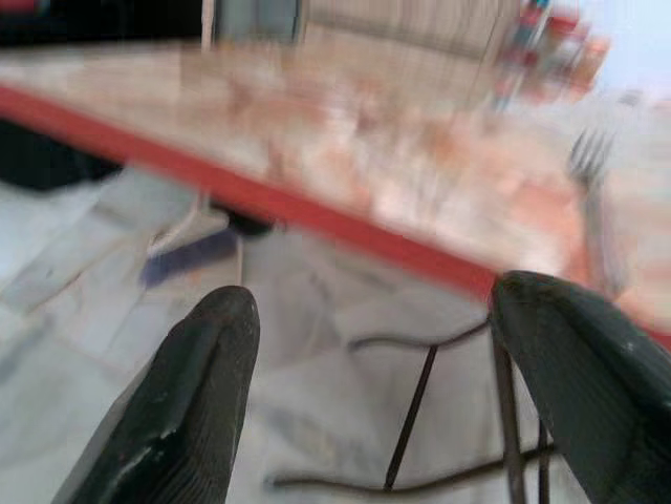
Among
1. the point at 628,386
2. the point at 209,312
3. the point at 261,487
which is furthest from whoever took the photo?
the point at 261,487

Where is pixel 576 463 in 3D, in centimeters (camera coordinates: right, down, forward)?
(4.1, 3.8, 7.4)

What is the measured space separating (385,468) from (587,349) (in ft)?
2.91

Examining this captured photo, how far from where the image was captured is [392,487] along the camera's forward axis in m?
0.81

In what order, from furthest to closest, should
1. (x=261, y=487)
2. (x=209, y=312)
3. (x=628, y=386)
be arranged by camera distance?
(x=261, y=487) > (x=209, y=312) > (x=628, y=386)

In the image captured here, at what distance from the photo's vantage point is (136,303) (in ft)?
3.52

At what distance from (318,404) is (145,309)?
49.6 centimetres

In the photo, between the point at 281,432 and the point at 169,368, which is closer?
the point at 169,368

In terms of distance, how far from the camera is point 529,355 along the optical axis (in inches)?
3.38

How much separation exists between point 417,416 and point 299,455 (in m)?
0.29

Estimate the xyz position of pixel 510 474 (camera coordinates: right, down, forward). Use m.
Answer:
(0.189, 0.250, 0.466)

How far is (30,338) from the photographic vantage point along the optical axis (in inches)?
36.49

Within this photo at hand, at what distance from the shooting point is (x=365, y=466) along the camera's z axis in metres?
0.84

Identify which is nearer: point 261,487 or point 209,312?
point 209,312

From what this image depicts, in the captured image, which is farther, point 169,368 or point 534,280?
point 534,280

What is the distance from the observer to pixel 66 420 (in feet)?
2.70

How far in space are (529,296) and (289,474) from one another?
0.84 meters

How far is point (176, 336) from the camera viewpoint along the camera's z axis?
0.238ft

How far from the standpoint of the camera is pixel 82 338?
0.95m

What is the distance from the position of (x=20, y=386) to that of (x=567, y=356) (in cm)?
106.2

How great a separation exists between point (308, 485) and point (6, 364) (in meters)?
0.67

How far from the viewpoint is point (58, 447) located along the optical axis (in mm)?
797

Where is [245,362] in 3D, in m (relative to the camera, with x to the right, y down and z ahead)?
(-0.019, 0.024, 0.090)
